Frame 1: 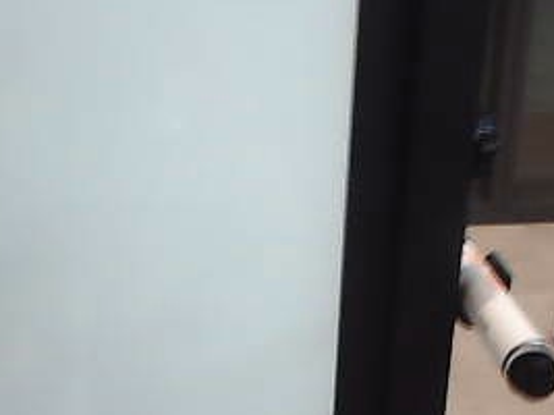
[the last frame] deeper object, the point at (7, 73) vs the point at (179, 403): The point at (179, 403)
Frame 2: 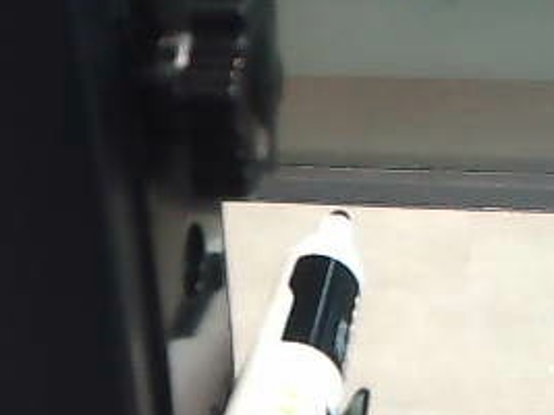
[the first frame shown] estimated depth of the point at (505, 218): 2.168 m
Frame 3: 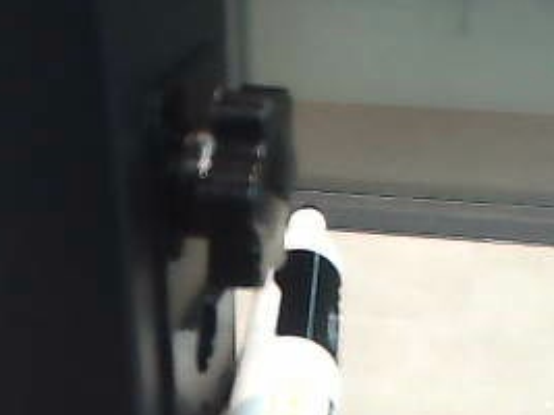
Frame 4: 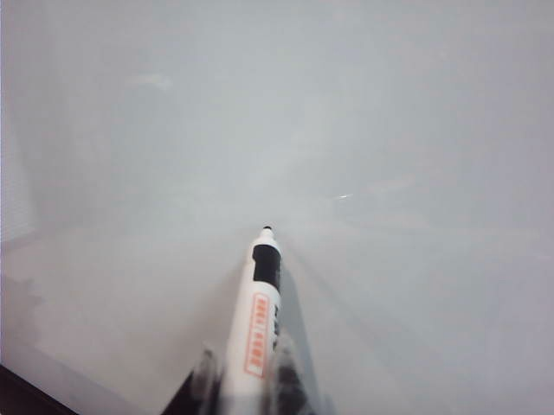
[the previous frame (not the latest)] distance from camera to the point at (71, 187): 0.090 m
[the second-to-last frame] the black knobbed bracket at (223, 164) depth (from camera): 0.098 m
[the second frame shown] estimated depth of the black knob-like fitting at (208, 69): 0.091 m
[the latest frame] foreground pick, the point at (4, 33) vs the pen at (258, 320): The pen at (258, 320)
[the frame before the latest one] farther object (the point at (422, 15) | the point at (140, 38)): The point at (422, 15)
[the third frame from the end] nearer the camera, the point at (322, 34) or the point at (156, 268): The point at (156, 268)
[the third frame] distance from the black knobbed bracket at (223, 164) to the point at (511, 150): 1.744 m
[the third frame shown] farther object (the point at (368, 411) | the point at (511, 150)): The point at (511, 150)
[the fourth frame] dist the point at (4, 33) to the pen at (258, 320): 0.308 m
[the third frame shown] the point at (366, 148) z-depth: 1.829 m
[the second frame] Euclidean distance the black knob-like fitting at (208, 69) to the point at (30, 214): 0.021 m
